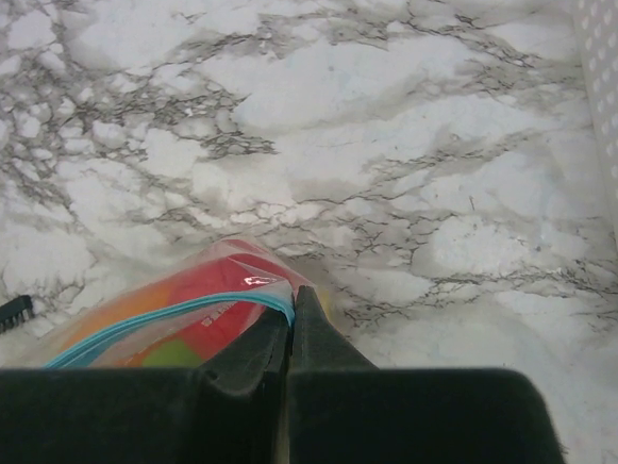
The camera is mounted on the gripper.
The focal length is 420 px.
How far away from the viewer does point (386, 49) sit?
33.5 centimeters, roughly.
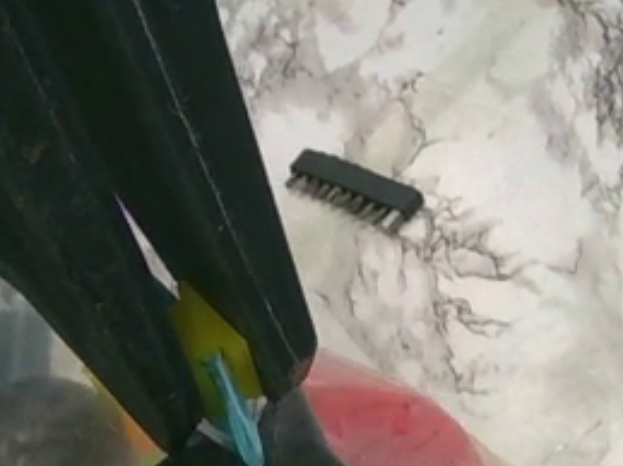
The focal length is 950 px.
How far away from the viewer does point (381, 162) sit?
47.1 centimeters, roughly.
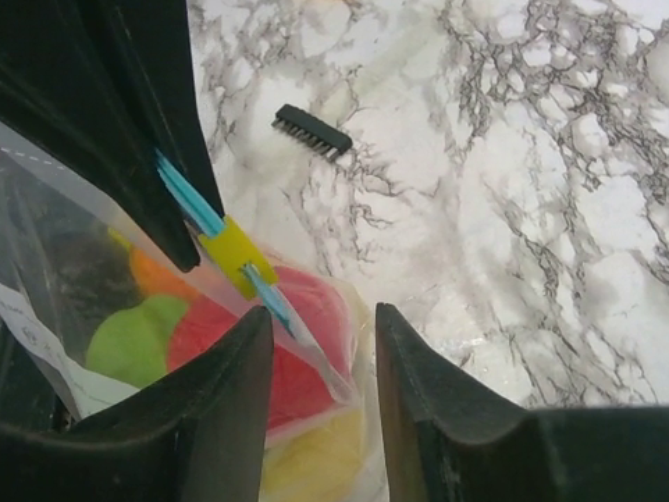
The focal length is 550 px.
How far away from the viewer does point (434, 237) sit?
36.5 centimeters, roughly.
